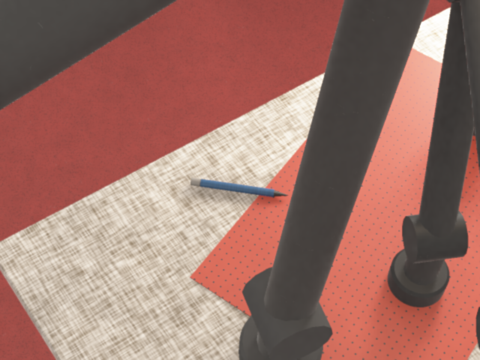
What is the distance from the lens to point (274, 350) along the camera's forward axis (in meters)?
1.047

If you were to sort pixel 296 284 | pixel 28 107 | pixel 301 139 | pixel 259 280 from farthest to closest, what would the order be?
pixel 28 107
pixel 301 139
pixel 259 280
pixel 296 284

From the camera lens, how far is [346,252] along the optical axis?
1268 mm

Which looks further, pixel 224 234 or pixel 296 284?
pixel 224 234

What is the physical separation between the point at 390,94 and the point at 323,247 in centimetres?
22.0

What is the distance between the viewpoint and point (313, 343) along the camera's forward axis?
107.5 centimetres

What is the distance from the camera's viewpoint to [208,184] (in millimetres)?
1311

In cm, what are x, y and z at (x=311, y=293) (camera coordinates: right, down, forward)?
(7.7, 12.1, 99.3)

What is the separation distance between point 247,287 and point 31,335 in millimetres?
1246

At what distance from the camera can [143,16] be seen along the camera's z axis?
57.0cm

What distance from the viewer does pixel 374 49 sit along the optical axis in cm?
69.4

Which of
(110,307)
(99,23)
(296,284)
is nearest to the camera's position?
(99,23)

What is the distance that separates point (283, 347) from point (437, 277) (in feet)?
0.888

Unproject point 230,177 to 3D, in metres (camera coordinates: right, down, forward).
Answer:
(-0.013, -0.004, 1.334)

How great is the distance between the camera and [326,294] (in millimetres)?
1230

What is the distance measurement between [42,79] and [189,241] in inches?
27.86

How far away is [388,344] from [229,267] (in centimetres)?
23.2

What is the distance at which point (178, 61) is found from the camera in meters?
2.707

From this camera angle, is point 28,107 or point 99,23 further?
point 28,107

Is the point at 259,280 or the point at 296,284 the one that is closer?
the point at 296,284

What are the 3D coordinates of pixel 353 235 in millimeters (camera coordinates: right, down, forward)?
(157, 76, 1285)

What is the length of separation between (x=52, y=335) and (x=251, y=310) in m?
0.277

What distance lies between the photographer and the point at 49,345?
1.185 metres
